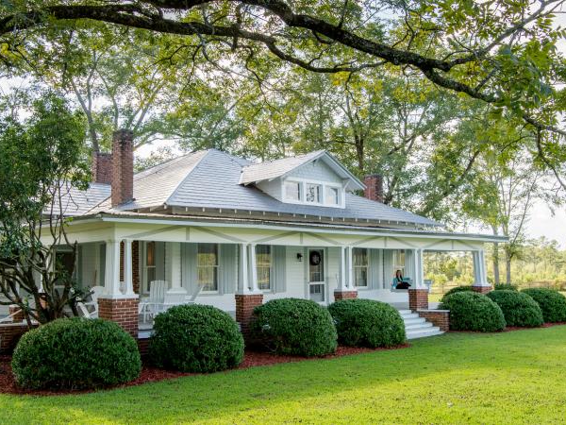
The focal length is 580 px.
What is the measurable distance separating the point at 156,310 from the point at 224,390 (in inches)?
197

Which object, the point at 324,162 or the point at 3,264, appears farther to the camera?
the point at 324,162

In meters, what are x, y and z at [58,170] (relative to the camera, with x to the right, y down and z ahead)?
(-4.48, -0.84, 11.46)

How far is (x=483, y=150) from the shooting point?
6.98 m

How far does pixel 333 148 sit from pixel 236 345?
887 inches

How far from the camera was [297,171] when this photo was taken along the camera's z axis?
19.9 m

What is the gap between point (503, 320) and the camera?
18641 millimetres

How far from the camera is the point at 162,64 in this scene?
12.8 meters

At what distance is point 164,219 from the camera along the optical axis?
12.7 m

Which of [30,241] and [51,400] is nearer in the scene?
[51,400]

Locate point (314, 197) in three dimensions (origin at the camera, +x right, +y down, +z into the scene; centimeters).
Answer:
(113, -52, 2068)

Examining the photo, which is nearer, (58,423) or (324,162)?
(58,423)

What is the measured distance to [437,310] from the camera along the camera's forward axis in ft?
61.6

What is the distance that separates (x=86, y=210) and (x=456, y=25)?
43.2ft

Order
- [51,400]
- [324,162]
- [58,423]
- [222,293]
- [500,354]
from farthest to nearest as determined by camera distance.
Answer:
1. [324,162]
2. [222,293]
3. [500,354]
4. [51,400]
5. [58,423]

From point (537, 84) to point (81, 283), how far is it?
49.4ft

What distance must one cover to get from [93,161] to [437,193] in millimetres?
17774

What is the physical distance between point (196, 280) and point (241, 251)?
2.36 m

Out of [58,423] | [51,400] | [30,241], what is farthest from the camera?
[30,241]

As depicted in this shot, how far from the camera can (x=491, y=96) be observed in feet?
21.3

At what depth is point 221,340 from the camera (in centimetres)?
1164

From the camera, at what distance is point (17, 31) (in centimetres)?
918

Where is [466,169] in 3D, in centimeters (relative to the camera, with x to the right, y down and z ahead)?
(941, -220, 2966)
